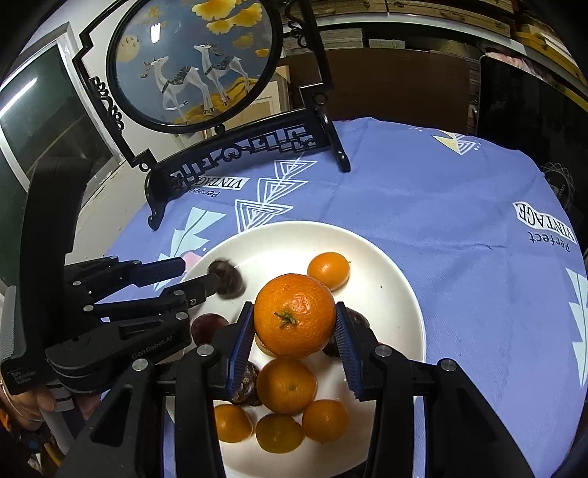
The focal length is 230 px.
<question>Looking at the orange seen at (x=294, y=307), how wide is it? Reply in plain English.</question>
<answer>I'd estimate 1.5 inches.</answer>
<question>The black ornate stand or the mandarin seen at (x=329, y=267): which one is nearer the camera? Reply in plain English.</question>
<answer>That's the mandarin.</answer>
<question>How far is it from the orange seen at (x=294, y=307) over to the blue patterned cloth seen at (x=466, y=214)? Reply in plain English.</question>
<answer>Looks like 10.3 inches.</answer>
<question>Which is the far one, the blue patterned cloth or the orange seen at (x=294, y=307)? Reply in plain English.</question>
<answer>It would be the blue patterned cloth.</answer>
